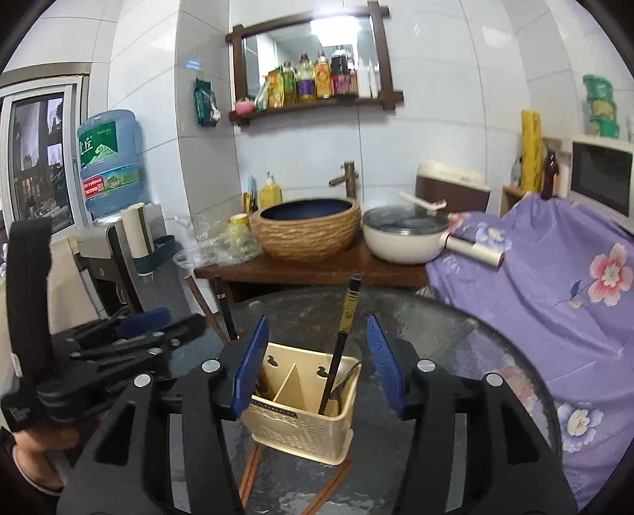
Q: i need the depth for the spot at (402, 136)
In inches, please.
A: ~35.5 in.
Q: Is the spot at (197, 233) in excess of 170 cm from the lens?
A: No.
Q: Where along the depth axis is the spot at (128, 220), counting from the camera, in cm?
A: ~59.8 cm.
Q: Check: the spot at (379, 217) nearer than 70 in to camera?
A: Yes.
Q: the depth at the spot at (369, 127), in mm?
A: ~918 mm.
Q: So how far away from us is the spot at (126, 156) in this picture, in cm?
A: ~62.1 cm.
